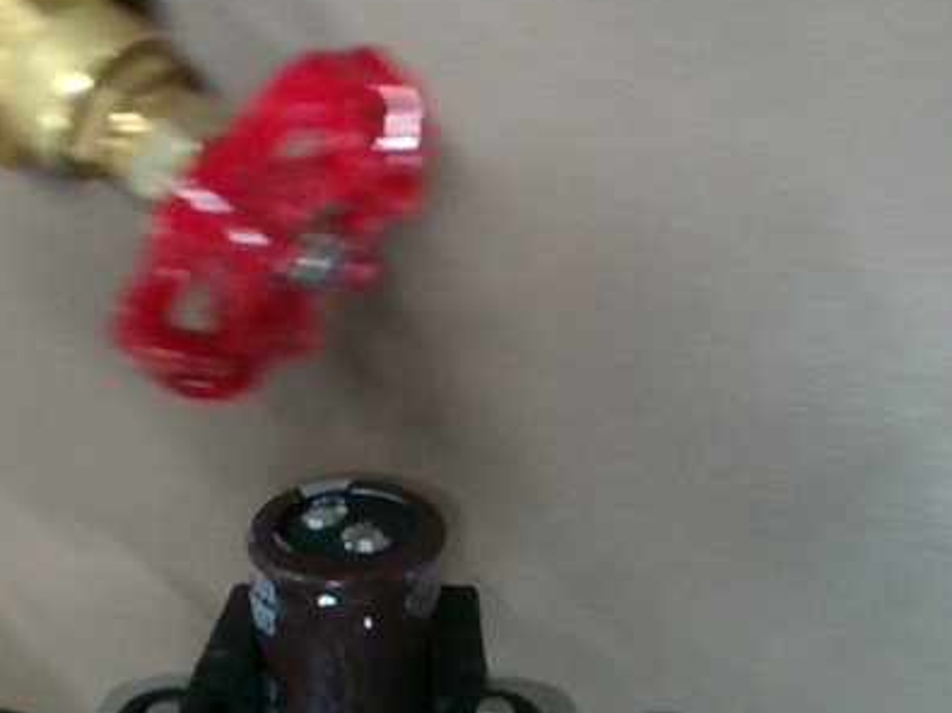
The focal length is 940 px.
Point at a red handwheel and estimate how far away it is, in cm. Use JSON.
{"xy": [273, 213], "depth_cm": 10.5}
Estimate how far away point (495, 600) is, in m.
0.167
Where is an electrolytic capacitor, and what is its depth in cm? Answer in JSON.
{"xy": [338, 562], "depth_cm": 13.4}
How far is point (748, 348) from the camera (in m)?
0.150
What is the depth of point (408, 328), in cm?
15.3
